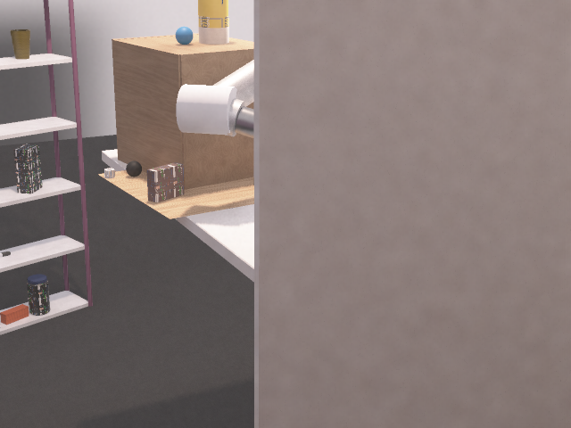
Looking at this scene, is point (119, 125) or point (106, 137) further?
point (106, 137)

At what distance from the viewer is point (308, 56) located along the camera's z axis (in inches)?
58.14

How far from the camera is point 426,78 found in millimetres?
1603

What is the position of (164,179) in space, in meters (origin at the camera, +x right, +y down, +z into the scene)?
(-0.276, -0.078, 1.977)

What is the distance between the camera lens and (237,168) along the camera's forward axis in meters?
2.15

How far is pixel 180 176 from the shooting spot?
6.609 feet

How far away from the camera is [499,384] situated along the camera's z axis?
1929 mm

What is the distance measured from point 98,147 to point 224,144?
4.33 meters

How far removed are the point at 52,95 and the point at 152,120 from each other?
1475 mm

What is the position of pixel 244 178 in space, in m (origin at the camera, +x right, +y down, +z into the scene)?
(-0.104, -0.088, 2.172)

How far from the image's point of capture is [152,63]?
208.8 cm

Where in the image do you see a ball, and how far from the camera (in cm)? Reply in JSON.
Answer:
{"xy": [184, 35], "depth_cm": 212.7}

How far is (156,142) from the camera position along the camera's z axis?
7.025 ft

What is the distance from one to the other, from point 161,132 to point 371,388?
0.81 metres

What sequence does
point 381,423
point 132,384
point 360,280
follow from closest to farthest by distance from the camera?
point 360,280, point 381,423, point 132,384

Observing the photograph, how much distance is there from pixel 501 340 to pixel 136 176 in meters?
0.96

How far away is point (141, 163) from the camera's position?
2230 mm

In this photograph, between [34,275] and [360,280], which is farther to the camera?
[34,275]
